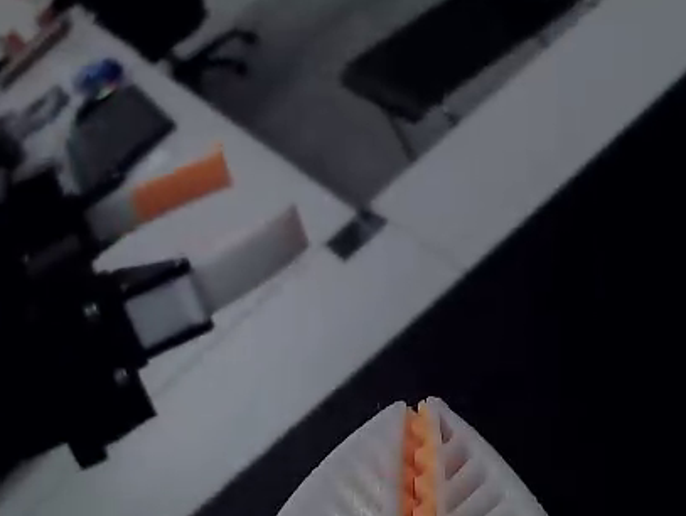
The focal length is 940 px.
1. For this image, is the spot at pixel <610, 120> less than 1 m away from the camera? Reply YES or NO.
YES.
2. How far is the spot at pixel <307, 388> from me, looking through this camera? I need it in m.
It's roughly 0.645 m from the lens.
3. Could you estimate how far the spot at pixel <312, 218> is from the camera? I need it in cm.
Close to 82.5 cm.
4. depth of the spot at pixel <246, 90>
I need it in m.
About 3.296 m.
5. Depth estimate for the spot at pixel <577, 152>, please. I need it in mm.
Approximately 660 mm.
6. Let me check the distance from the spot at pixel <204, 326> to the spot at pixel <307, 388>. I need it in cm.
About 39.4 cm.
